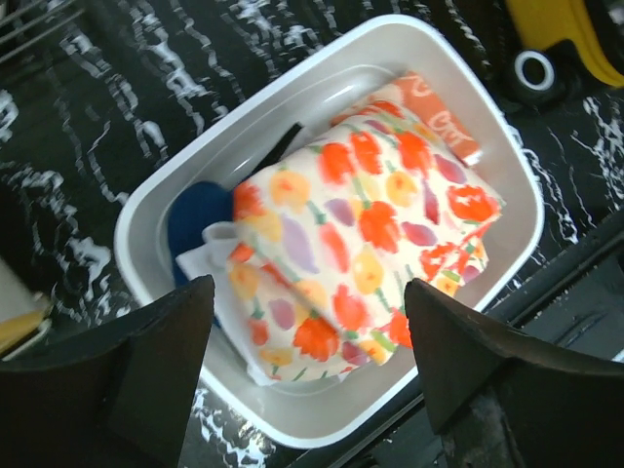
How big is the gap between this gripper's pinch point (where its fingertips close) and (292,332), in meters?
0.136

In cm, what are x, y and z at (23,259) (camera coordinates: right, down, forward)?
(-26.2, 2.0, 34.0)

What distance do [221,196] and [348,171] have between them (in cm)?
11.0

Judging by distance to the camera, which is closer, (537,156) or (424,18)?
(424,18)

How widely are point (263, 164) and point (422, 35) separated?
194 millimetres

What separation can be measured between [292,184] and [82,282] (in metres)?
0.240

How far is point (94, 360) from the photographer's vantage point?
69 mm

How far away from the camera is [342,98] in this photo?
0.411 metres

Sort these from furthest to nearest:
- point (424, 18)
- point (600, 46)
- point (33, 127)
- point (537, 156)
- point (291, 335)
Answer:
1. point (537, 156)
2. point (424, 18)
3. point (600, 46)
4. point (33, 127)
5. point (291, 335)

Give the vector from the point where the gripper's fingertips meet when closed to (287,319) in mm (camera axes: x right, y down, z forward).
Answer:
(-17, 38, 120)

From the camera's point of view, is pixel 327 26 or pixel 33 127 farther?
pixel 327 26

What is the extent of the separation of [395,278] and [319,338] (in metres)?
0.074

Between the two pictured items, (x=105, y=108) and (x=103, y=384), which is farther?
(x=105, y=108)

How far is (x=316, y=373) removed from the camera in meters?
0.312

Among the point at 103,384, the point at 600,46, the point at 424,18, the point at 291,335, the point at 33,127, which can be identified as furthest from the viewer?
the point at 424,18

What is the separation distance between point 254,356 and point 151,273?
11.2 centimetres

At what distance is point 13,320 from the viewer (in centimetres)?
22.7

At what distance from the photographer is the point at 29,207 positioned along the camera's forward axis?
0.341 meters

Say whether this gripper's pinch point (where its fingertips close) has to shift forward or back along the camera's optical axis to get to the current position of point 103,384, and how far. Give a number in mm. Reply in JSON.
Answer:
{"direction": "back", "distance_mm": 78}

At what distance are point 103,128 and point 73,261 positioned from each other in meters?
0.128

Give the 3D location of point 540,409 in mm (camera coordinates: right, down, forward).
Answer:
(37, 28, 61)

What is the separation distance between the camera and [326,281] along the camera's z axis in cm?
25.4

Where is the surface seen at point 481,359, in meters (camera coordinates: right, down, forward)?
(0.037, 0.027, 0.083)

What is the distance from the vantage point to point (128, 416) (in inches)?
3.17

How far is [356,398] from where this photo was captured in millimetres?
352

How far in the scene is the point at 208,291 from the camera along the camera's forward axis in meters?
0.140

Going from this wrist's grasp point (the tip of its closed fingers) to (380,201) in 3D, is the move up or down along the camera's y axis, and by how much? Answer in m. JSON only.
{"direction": "up", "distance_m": 0.047}
